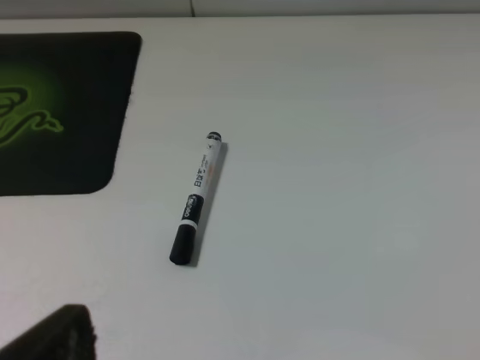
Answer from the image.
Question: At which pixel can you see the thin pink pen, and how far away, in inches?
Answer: not in the image

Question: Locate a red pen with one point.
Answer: no red pen visible

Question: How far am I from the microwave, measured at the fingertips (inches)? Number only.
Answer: no microwave in view

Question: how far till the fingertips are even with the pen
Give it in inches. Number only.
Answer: 12.4

